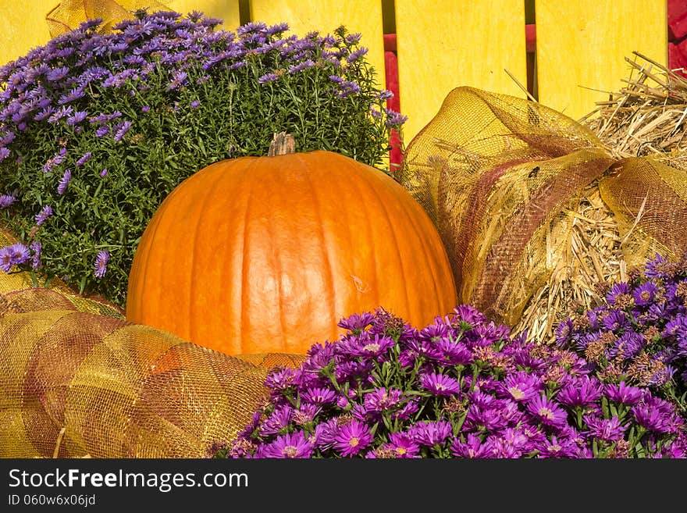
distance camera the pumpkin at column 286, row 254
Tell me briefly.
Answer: About 1.45 m.
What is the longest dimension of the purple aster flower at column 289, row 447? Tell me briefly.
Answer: 0.04 m.
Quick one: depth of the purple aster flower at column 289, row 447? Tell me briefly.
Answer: 1.03 m from the camera.
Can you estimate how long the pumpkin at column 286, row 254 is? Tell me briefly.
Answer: Roughly 0.38 m.
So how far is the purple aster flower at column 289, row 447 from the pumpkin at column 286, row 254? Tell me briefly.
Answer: About 0.45 m, straight-line.
